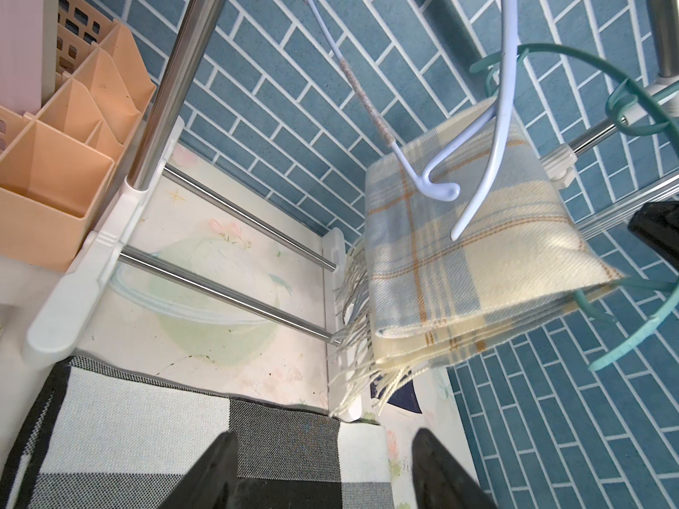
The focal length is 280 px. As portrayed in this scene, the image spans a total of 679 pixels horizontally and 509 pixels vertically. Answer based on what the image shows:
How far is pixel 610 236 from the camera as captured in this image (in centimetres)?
72.5

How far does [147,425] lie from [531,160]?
44.6 cm

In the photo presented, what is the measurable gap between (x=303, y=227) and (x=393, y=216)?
0.333 metres

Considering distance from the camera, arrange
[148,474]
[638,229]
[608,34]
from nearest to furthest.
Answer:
[638,229]
[148,474]
[608,34]

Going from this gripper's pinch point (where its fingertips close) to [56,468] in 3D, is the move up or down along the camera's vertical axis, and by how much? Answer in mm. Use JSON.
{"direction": "down", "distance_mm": 100}

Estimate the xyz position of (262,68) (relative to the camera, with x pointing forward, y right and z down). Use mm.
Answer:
(446, -120, -265)

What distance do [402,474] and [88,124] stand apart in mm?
664

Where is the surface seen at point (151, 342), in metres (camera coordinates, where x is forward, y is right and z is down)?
(0.307, -0.214, 0.094)

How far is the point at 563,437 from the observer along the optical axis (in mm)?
620

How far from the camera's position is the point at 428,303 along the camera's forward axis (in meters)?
0.279

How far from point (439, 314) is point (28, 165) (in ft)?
1.364

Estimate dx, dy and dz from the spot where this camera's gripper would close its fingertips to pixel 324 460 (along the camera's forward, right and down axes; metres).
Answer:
(0.292, -0.016, 0.214)

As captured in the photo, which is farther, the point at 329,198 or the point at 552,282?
the point at 329,198

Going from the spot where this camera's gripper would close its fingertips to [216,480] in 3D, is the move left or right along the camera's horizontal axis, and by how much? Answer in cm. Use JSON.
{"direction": "left", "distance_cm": 2.6}

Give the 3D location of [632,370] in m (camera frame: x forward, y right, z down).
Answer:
(0.596, 0.590, 0.220)

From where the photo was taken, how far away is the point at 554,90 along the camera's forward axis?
540 millimetres

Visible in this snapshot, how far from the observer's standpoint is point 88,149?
27.2 cm

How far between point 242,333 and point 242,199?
25.8 centimetres

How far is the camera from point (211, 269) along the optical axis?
410mm

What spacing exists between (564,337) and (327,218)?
625 millimetres

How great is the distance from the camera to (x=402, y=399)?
1.898ft

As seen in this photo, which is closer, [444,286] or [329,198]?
[444,286]

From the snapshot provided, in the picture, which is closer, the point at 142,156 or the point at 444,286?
the point at 444,286

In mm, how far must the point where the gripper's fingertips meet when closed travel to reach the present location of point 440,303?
206

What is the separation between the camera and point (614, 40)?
49.5cm

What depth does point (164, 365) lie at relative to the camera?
305 mm

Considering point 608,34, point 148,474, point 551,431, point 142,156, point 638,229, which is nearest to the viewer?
point 638,229
